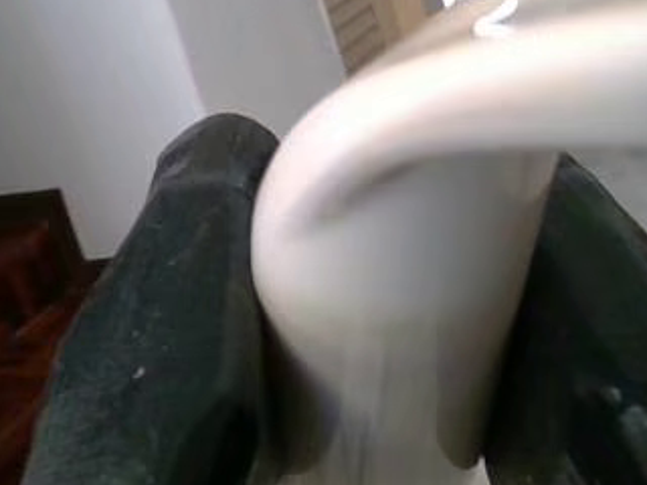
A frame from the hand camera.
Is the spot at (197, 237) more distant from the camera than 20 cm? no
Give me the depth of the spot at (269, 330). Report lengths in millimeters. 66
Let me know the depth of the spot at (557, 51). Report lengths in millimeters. 64
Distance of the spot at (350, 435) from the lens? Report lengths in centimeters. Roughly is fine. 7
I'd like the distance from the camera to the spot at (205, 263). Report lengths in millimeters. 63
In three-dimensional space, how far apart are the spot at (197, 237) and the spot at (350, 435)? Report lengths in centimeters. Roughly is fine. 2
